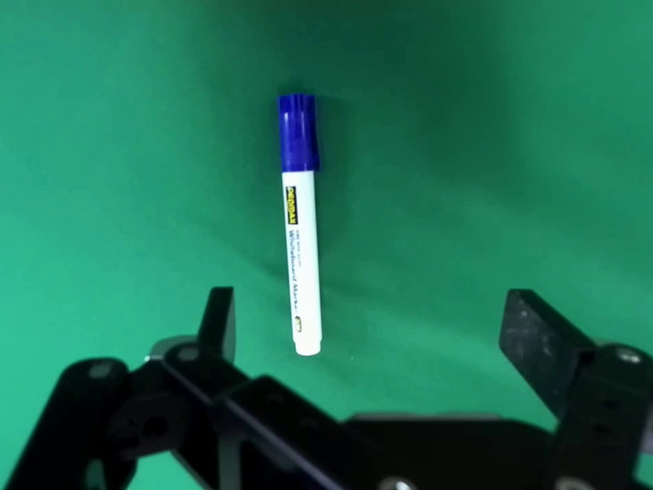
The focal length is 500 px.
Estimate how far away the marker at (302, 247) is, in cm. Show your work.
True size ~ 13.3 cm
Edges: (297, 94), (306, 355)
Size in the image = sqrt((306 - 297)**2 + (355 - 94)**2) = 261 px
Depth = focal length * true size / size in the image = 500 * 13.3 / 261 = 25.5 cm
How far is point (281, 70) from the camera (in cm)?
24.8
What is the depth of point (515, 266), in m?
0.26
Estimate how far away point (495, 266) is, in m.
0.26
